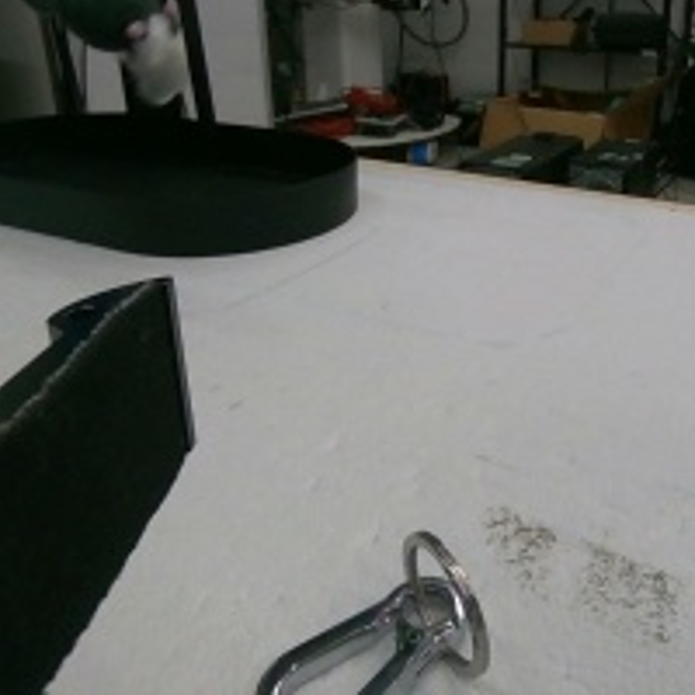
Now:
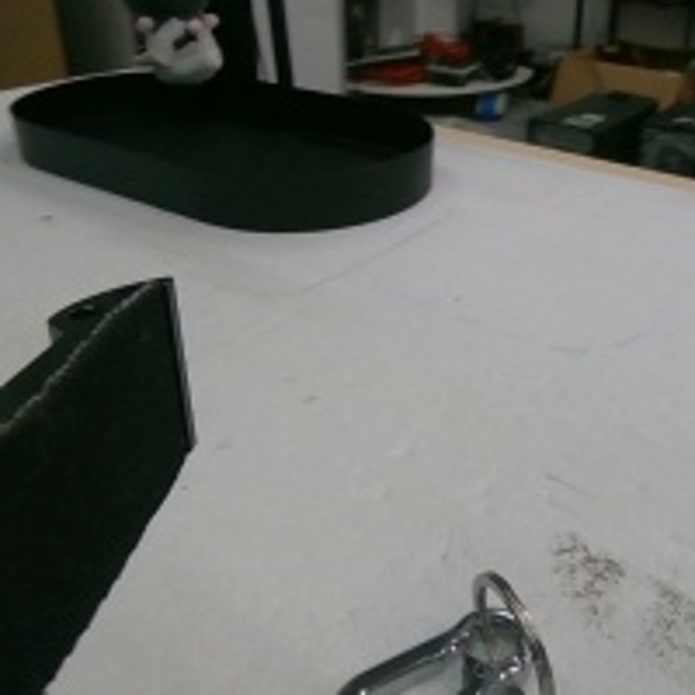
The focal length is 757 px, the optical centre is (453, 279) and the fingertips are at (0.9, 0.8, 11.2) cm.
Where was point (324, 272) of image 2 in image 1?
[249, 290]
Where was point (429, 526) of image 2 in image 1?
[359, 511]
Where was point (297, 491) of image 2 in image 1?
[223, 489]
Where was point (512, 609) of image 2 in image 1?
[443, 565]
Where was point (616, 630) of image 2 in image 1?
[551, 591]
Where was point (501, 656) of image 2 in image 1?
[435, 622]
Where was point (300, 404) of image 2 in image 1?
[226, 410]
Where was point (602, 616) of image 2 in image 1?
[536, 580]
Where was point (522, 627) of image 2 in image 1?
[455, 581]
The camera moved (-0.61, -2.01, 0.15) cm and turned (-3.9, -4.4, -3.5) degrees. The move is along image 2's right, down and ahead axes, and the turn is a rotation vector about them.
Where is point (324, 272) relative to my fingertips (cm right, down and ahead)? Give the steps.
Match in image 1: (249, 290)
Lens distortion: small
With the camera's turn undone = (249, 290) rotated by (3.9, 4.4, 3.5) degrees = (311, 228)
Shift in y = 228 - 272 = -44 px
Pixels from centre = 228 - 279 = -51 px
Depth = (focal length * move down - pixels from centre * move ahead) / shift = (757 * (-2.01) - (-51) * 0.15) / (-44) = (-1521.57 - (-7.65)) / (-44) = -1513.92 / (-44) = 34.4 cm
Right of the camera = (x - centre x) * depth / focal length = (324 - 453) * 34.4 / 757 = -5.9 cm
Down from the camera = (y - centre y) * depth / focal length = (272 - 279) * 34.4 / 757 = -0.3 cm
From the fingertips = (right, down, depth) - fingertips = (-5.9, -0.3, 34.4) - (0.9, 0.8, 11.2) = (-6.8, -1.1, 23.2) cm
If I closed now, would that point be between the fingertips? no
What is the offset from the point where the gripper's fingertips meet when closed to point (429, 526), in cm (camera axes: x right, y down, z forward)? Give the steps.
Match in image 1: (359, 511)
Lens distortion: small
With the camera's turn undone = (359, 511) rotated by (3.9, 4.4, 3.5) degrees = (407, 450)
Shift in y = 450 - 526 = -76 px
Pixels from centre = 450 - 279 = 171 px
Depth = (focal length * move down - pixels from centre * move ahead) / shift = (757 * (-2.01) - 171 * 0.15) / (-76) = (-1521.57 - 25.65) / (-76) = -1547.22 / (-76) = 20.4 cm
Right of the camera = (x - centre x) * depth / focal length = (429 - 453) * 20.4 / 757 = -0.6 cm
Down from the camera = (y - centre y) * depth / focal length = (526 - 279) * 20.4 / 757 = 6.7 cm
From the fingertips = (right, down, depth) - fingertips = (-0.6, 6.7, 20.4) - (0.9, 0.8, 11.2) = (-1.5, 5.9, 9.2) cm
If I closed now, would that point be between the fingertips? no
